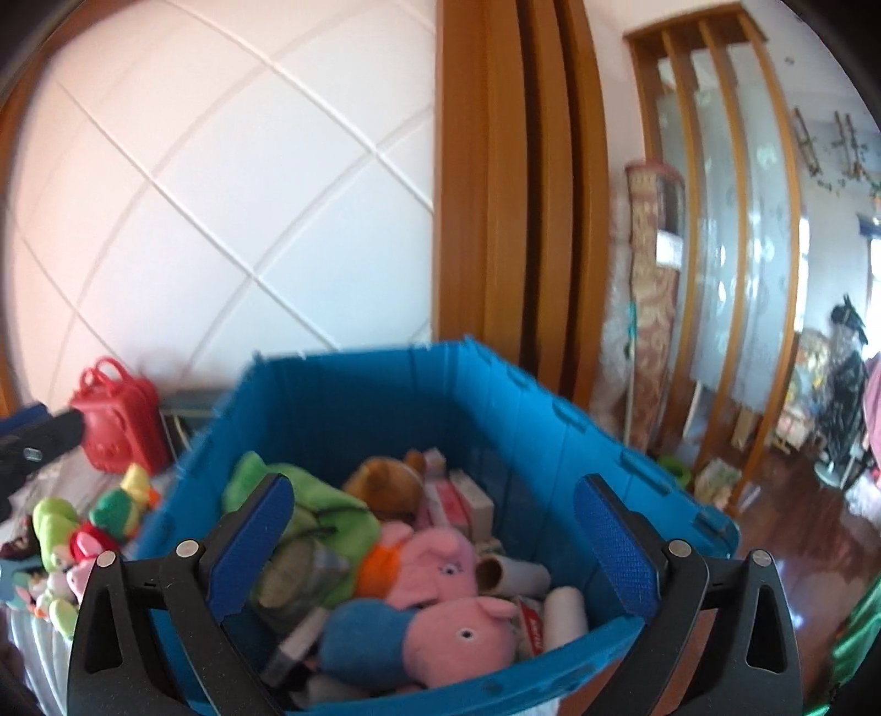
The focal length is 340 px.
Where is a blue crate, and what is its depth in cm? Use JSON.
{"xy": [386, 397], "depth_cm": 63.4}
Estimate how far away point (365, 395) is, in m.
0.622
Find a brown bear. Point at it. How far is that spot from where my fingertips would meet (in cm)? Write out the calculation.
Where the fingertips would meet: at (437, 469), depth ~ 12.9 cm
Brown bear: at (386, 479), depth ~ 39.5 cm
Ahead = object depth - fingertip depth = 39.5 - 12.9 = 26.6 cm
Right of the fingertips ~ -5.9 cm
Down from the fingertips ~ 8.9 cm
Straight-line distance = sqrt(ahead**2 + right**2 + down**2) = sqrt(26.6**2 + (-5.9)**2 + 8.9**2) = 28.7 cm
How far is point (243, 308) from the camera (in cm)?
72.0
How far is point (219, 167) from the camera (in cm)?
58.1
